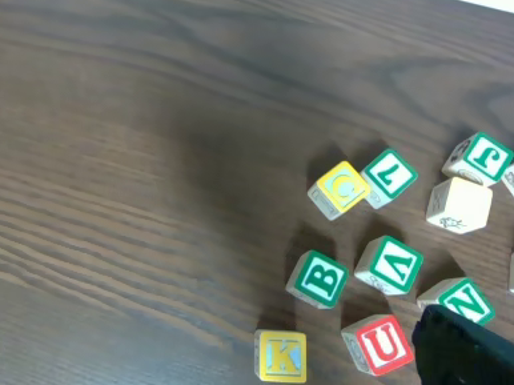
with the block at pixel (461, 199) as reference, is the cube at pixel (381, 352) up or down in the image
down
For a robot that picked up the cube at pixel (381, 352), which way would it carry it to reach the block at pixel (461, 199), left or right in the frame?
right
